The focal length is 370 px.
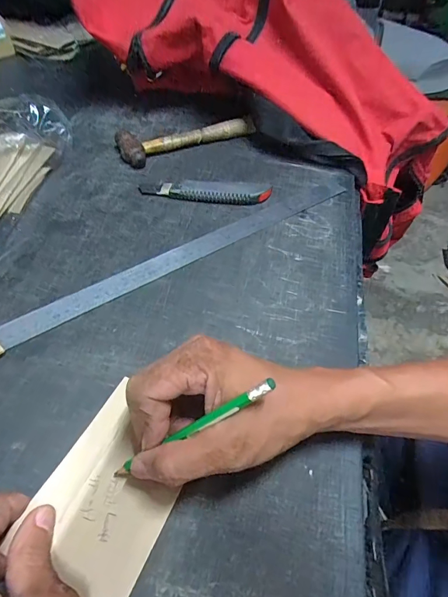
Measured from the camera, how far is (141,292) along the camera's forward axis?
363mm

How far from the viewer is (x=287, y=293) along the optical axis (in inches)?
14.82

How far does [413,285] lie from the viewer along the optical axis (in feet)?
4.903

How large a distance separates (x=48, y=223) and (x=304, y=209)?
311 mm

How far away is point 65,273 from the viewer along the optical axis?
380 mm

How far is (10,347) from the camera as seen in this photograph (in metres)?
0.316

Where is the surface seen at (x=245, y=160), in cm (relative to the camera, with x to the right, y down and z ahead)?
(3.2, -20.3, 54.0)

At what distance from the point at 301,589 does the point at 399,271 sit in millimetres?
1516

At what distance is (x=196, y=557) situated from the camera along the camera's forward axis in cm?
22.4

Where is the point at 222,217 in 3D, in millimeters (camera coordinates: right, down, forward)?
(-2, -99, 449)

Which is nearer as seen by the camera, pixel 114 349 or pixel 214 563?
pixel 214 563

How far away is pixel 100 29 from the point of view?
1.781 feet

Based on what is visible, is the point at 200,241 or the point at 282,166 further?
the point at 282,166

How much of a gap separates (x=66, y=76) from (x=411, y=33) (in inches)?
56.02

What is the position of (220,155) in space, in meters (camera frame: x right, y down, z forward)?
(-0.005, -0.212, 0.547)

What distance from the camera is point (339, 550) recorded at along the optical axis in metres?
0.232

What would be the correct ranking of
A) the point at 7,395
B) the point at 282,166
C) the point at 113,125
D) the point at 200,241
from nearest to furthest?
the point at 7,395, the point at 200,241, the point at 282,166, the point at 113,125

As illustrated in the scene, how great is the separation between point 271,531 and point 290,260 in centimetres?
26.0

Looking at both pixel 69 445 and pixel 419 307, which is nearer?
pixel 69 445

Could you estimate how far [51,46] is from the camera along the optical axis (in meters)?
0.855

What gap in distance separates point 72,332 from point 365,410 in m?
0.250

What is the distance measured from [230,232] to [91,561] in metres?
0.326

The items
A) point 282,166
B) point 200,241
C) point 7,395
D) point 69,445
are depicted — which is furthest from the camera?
point 282,166
